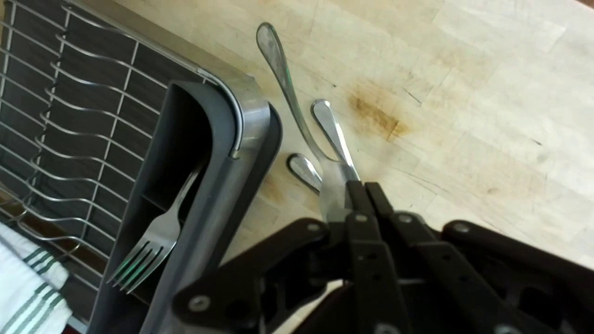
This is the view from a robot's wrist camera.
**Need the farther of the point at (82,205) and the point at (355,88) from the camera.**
the point at (82,205)

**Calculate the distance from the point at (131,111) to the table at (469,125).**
about 14.5 inches

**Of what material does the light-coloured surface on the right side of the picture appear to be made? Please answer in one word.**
Wood

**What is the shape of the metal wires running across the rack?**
Several of the wires running across the rack are bent into a wavy shape.

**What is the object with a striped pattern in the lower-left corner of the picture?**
A white cloth with green stripes

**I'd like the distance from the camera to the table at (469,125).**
about 13.3 inches

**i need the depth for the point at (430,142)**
about 13.8 inches

